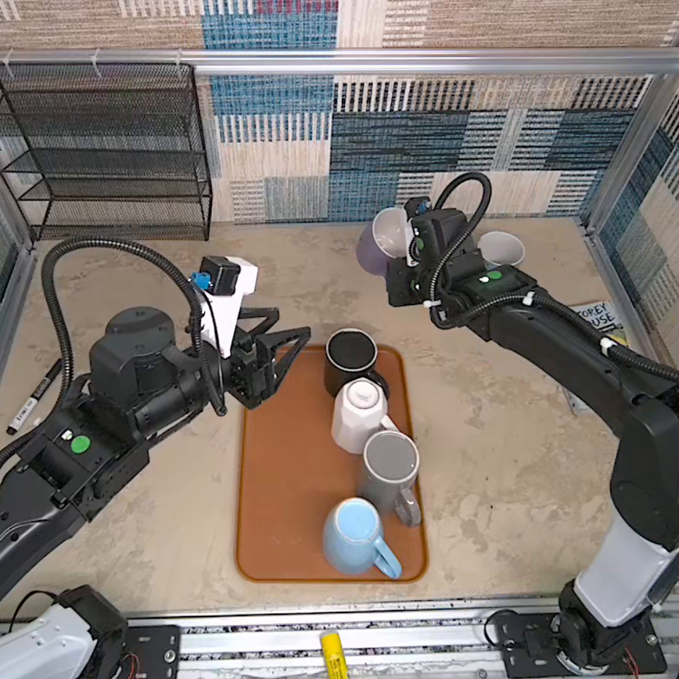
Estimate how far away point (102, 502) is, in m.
0.502
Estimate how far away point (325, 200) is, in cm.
123.3
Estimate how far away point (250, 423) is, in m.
0.948
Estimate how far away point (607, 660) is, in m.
0.690
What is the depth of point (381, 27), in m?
0.947
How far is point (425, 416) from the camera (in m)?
0.958
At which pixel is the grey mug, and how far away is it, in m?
(391, 459), 0.793 m
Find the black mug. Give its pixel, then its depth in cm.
(350, 352), 92.2 cm
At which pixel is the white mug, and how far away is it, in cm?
(361, 404), 84.8 cm
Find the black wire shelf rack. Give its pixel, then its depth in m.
(65, 138), 1.106 m
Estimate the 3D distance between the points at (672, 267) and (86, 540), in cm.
105.2
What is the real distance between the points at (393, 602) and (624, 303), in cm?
74.0
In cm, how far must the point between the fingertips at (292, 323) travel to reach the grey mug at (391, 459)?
27.1
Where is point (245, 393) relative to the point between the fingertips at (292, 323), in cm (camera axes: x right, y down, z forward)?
-4.7, 6.4, -7.5
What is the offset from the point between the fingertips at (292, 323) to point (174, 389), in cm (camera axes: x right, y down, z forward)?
-11.0, 5.4, -10.6
